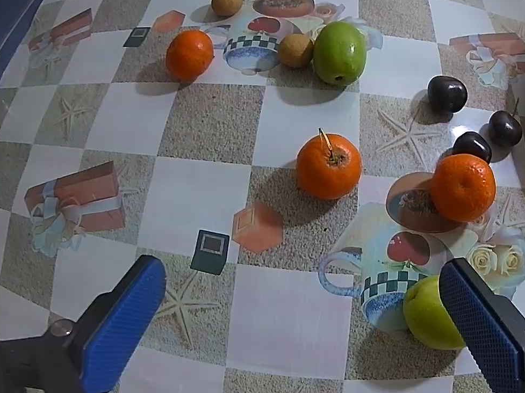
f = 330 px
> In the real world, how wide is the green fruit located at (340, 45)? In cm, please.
3cm
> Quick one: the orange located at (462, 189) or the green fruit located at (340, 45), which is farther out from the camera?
The green fruit is further.
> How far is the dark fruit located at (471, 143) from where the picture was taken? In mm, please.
Its depth is about 188mm.
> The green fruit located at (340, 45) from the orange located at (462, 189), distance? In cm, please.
Around 12cm.
